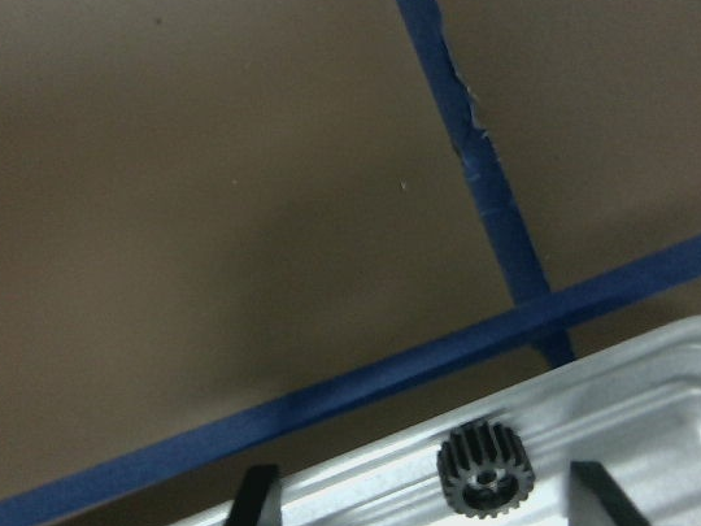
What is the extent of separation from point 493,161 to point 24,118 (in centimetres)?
13.6

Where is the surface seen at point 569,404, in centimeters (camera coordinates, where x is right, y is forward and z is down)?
(5.6, 15.2, 3.6)

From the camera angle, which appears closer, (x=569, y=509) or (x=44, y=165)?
(x=569, y=509)

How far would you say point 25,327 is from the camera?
0.582 ft

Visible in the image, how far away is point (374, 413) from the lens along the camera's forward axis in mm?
163

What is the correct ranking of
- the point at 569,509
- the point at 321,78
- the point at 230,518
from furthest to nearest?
the point at 321,78 > the point at 569,509 > the point at 230,518

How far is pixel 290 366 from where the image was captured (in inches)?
6.54

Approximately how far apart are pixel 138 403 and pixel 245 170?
2.83 inches

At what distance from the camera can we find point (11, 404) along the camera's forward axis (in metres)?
0.18

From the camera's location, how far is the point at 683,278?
153mm

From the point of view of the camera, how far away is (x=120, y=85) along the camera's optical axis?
177 mm

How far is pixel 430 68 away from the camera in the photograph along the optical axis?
0.542 ft

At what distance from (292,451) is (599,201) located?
10.6 centimetres

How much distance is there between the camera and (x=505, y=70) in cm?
16.2

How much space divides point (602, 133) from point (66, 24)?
0.16 metres

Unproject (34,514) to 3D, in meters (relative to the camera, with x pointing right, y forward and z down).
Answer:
(-0.090, 0.174, 0.072)

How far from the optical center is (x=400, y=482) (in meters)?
0.16

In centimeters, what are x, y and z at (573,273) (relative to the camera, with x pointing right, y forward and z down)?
(5.9, 15.7, 0.3)

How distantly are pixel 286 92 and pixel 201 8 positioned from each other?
0.04m

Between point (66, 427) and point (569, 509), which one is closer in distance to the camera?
point (569, 509)

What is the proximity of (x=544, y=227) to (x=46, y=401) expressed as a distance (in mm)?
148

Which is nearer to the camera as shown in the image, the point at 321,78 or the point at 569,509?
the point at 569,509

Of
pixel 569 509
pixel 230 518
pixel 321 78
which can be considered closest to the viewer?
pixel 230 518
